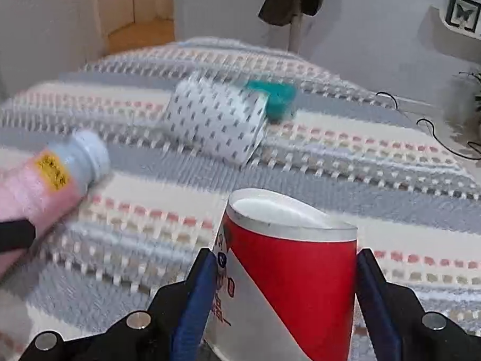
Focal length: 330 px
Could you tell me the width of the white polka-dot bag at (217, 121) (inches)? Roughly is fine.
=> 2 in.
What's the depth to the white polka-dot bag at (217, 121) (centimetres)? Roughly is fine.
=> 24 cm.
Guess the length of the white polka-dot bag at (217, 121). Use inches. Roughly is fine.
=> 3 in.
